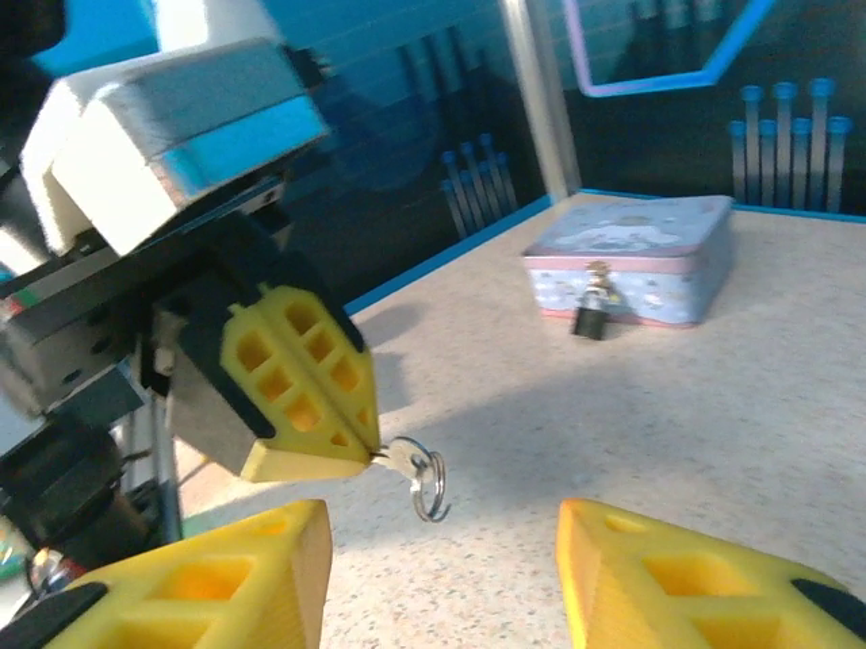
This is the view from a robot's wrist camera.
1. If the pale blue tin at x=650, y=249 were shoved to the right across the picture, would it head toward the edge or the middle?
the edge
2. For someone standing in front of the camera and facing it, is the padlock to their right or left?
left
